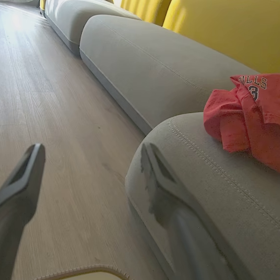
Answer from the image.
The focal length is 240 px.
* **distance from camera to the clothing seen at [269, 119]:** 415mm
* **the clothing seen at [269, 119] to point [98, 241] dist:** 486mm
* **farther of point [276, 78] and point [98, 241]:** point [98, 241]
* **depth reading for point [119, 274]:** 436mm
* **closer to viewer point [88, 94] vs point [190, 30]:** point [88, 94]
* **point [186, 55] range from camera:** 1038mm
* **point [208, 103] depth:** 503mm
